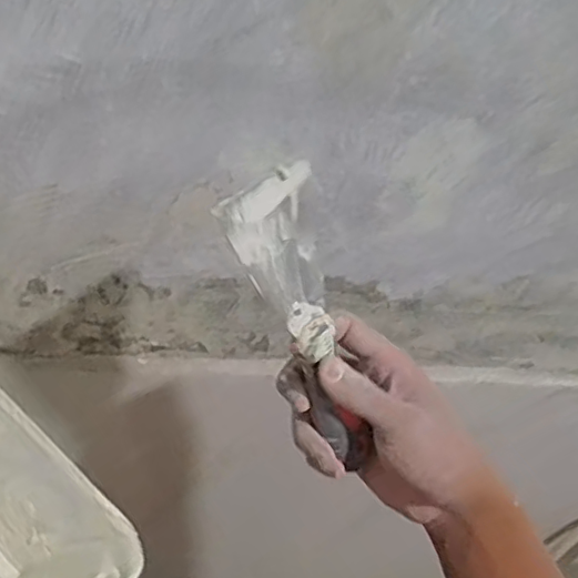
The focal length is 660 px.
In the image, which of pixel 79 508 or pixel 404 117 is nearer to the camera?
pixel 79 508

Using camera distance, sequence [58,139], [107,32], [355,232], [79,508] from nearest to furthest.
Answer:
[79,508]
[107,32]
[58,139]
[355,232]

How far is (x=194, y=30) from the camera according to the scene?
1.385 ft

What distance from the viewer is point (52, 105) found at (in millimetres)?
445

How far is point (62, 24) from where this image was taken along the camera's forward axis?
0.41m

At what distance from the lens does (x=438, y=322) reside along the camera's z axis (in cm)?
60.1

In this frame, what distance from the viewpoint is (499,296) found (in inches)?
23.16

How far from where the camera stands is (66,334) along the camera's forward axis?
1.916ft

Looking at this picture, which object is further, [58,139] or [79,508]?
[58,139]

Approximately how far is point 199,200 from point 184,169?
0.03m

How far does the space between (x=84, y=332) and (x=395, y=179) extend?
0.980ft

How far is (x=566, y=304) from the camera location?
601 mm

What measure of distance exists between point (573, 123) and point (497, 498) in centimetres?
26.9

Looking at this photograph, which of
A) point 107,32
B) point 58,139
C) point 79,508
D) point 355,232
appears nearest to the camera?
point 79,508

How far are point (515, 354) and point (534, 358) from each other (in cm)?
2.3

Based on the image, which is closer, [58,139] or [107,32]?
[107,32]

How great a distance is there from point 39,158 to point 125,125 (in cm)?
6.8

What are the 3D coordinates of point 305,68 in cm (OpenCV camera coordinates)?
(1.1, -14.4, 44.2)

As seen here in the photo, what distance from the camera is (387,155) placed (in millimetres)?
489

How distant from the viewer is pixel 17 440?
0.37 m

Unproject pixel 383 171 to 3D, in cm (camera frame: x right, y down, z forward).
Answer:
(6.9, -8.7, 49.8)

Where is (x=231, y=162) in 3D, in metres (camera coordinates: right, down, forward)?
(-0.042, -0.092, 0.486)

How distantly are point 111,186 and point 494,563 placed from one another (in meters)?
0.36
